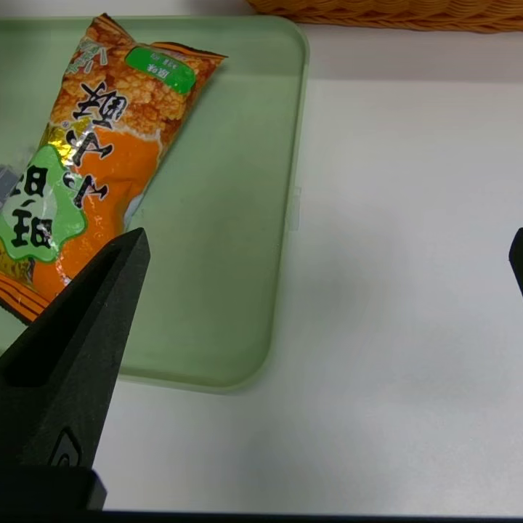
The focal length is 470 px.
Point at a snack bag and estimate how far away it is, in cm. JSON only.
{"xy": [133, 82], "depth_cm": 29.4}
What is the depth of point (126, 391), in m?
0.310
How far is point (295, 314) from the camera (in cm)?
30.5
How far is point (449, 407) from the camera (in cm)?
27.9
